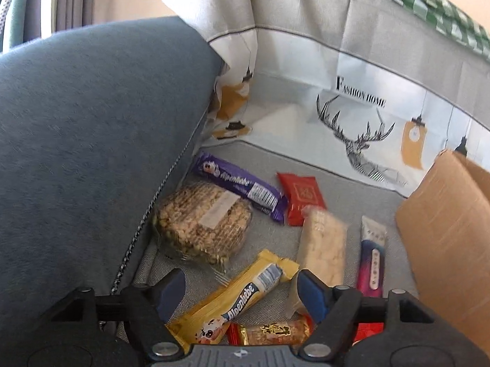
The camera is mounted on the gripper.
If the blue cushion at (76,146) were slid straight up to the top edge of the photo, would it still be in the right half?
no
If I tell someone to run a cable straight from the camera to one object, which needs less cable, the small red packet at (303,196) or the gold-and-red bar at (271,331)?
the gold-and-red bar
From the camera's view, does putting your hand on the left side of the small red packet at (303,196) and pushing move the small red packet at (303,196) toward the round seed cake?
no
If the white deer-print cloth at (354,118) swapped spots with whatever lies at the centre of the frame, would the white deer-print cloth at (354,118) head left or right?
left
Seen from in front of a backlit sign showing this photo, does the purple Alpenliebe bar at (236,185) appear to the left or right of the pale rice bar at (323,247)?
left
